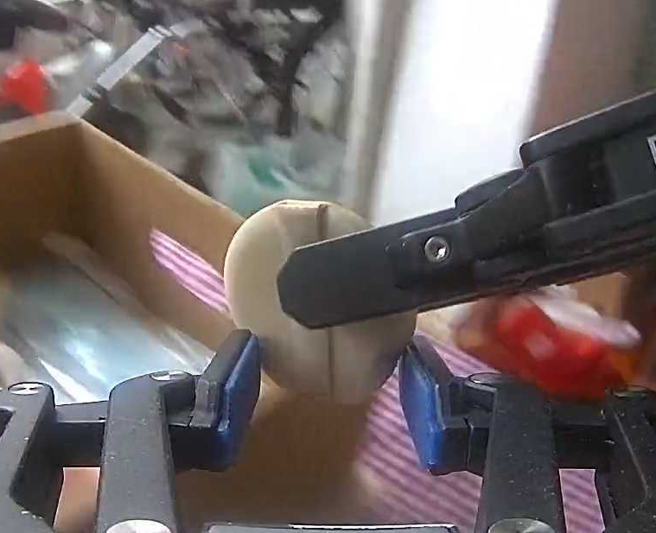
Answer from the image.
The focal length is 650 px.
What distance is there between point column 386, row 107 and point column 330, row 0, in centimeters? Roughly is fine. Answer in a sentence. A string stretched from point column 386, row 107 to point column 330, row 0 would measure 29 centimetres.
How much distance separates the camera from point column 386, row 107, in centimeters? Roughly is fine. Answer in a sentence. The z-distance from the camera to point column 386, row 107 is 112 centimetres.
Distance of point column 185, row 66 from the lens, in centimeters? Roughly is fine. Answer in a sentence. The depth of point column 185, row 66 is 113 centimetres.
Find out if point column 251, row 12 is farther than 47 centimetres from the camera Yes
